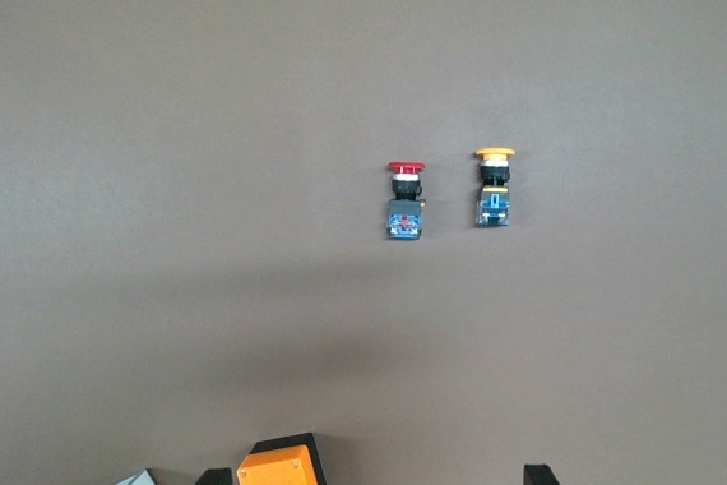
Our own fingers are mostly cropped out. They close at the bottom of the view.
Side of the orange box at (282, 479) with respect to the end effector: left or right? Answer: Left.
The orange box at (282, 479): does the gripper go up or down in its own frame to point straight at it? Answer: Down.
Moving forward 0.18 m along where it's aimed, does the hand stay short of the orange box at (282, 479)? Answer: Yes.
